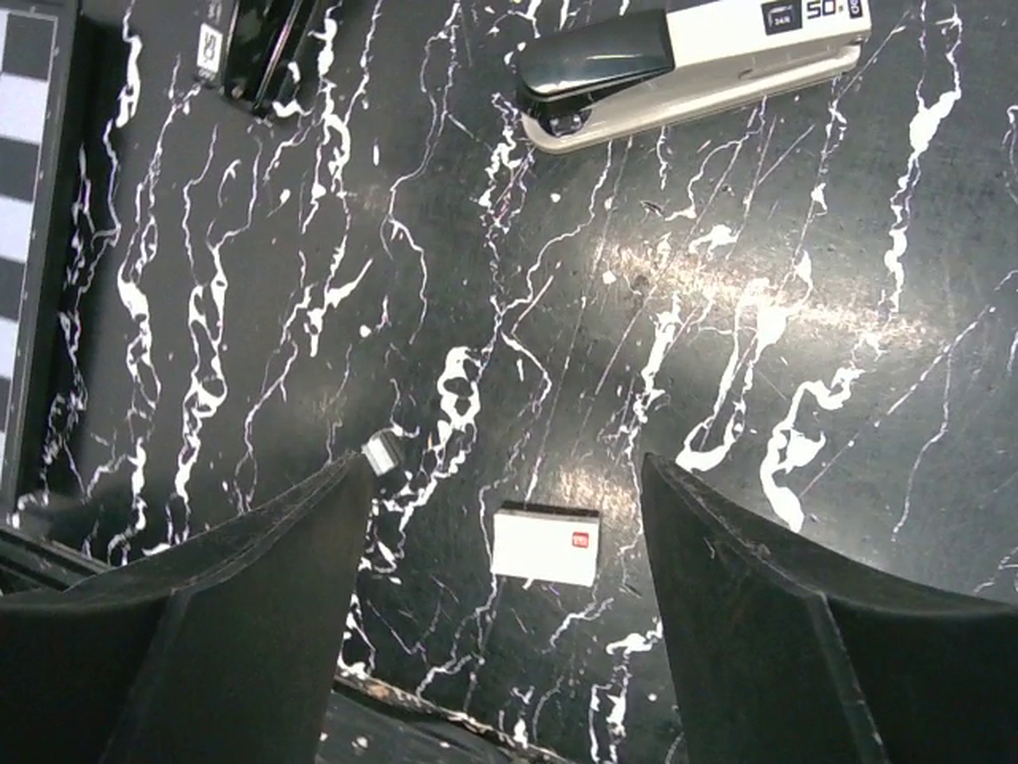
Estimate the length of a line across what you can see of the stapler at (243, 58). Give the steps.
Real size ≈ 5.9 cm
Endpoints: (198, 58), (312, 58)
Size in the image = 312 - 198 = 114 px
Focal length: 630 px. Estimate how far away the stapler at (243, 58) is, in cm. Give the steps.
Distance from the camera = focal length * real size / size in the image = 630 * 5.9 / 114 = 32.6 cm
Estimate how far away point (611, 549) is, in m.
0.32
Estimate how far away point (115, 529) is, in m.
0.40
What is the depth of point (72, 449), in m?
0.40
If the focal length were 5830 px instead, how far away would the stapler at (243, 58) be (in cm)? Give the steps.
Distance from the camera = focal length * real size / size in the image = 5830 * 5.9 / 114 = 301.7 cm
